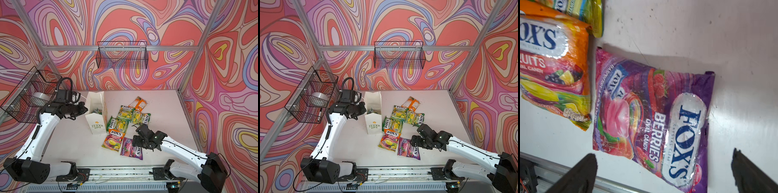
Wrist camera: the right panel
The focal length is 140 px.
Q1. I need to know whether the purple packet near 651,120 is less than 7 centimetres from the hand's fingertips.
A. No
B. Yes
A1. B. Yes

